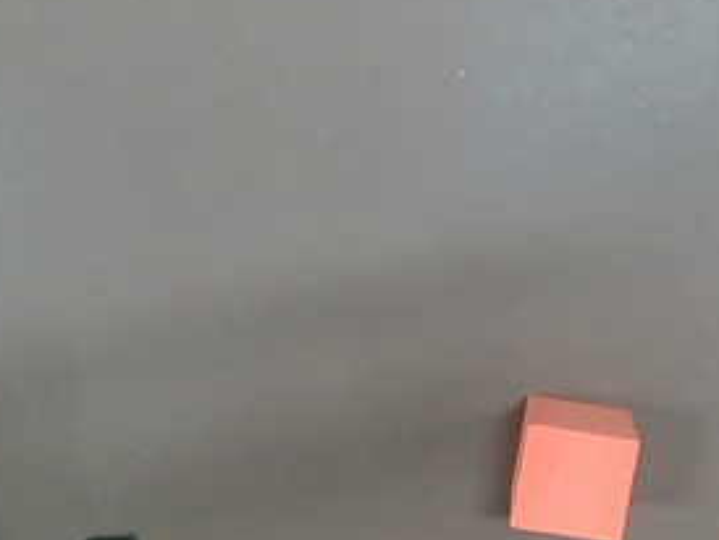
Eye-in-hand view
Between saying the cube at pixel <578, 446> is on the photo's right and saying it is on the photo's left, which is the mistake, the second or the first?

The second

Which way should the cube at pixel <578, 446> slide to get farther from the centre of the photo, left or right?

Right

